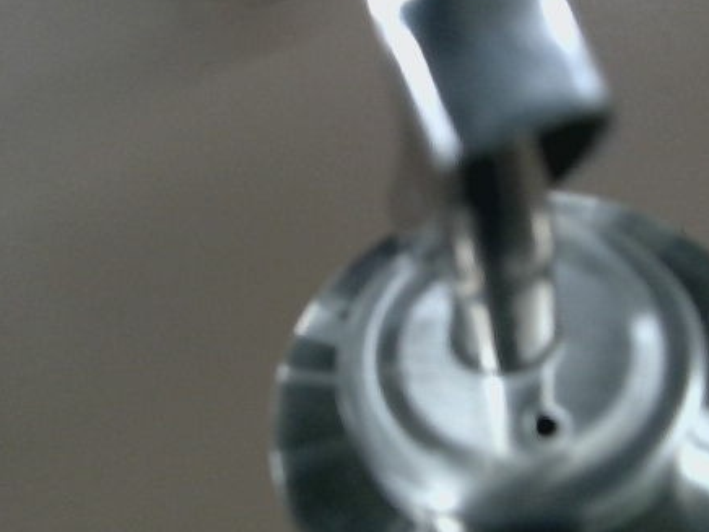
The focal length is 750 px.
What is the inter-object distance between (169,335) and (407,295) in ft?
0.64

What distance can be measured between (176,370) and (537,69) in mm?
230

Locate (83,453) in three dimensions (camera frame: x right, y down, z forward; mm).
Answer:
(-99, 69, 286)

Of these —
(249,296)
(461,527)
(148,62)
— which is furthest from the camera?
(148,62)

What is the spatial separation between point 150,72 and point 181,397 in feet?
0.75

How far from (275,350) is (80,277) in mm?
110

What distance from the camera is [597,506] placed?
11.3 cm

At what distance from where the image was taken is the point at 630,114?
326mm

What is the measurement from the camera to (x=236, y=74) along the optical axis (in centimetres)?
42.3

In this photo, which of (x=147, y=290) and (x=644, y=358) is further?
(x=147, y=290)

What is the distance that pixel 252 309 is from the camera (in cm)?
31.0

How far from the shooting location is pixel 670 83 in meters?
0.33

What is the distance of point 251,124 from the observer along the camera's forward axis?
0.39 meters

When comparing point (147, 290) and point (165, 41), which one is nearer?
point (147, 290)

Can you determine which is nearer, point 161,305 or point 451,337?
point 451,337

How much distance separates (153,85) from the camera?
43.5 cm

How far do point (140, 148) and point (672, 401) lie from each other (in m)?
0.33

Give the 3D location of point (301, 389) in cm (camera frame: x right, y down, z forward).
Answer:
(-1.0, 2.3, 14.1)

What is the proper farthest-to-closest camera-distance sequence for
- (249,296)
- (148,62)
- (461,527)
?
(148,62), (249,296), (461,527)

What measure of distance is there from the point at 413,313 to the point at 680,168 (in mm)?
210

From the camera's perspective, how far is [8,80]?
0.48 meters

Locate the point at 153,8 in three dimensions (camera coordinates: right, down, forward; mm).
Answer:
(-128, -164, 493)

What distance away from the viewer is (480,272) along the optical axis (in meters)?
0.11
